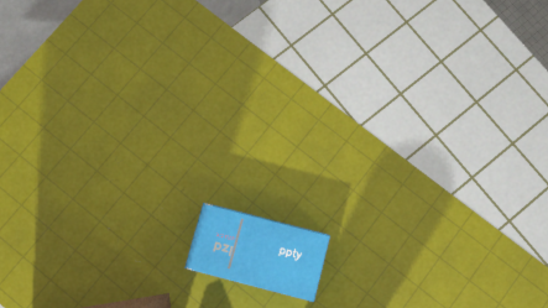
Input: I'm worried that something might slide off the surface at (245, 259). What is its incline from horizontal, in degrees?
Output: 0°
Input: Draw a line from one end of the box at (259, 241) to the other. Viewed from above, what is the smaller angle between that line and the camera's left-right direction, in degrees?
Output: 15°
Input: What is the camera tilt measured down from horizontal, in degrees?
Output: 81°
